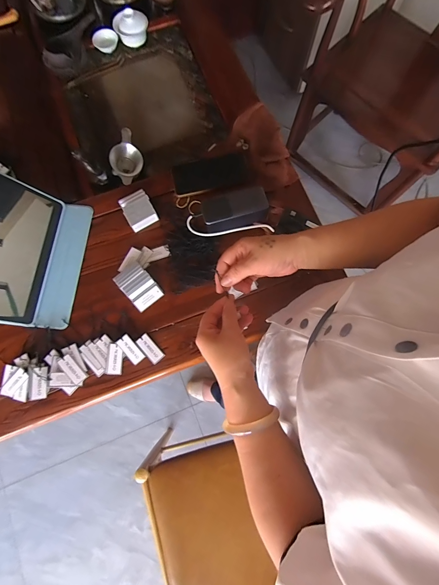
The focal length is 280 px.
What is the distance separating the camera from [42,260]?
1.934 feet

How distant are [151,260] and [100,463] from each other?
3.576ft

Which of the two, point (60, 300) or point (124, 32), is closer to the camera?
point (60, 300)

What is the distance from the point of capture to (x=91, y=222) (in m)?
0.62

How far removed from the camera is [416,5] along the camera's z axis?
1.07 metres

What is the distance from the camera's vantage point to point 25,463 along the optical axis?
1306 mm

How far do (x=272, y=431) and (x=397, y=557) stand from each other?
178 mm

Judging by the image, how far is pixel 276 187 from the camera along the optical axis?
0.62 meters

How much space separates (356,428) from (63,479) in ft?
4.92

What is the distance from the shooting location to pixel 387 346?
0.20 meters

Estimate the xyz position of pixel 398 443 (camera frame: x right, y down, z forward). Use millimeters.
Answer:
(103, 87, 163)

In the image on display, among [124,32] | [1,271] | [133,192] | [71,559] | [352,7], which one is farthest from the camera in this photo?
[71,559]

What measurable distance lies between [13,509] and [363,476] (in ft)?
5.70

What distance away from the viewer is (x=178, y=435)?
1.21m

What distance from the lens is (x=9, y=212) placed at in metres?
0.55

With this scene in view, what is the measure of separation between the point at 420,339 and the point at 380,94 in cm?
118.3

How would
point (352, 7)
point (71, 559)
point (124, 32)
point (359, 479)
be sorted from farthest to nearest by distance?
point (71, 559), point (352, 7), point (124, 32), point (359, 479)

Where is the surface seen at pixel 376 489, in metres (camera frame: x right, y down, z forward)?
(0.091, 0.114, 0.164)

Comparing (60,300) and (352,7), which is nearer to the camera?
(60,300)

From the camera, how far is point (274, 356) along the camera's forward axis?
0.40 meters

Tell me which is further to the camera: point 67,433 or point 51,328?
point 67,433

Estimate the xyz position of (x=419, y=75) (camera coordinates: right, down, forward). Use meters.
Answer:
(0.721, -0.783, 1.024)

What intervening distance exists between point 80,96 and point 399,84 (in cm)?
107.7
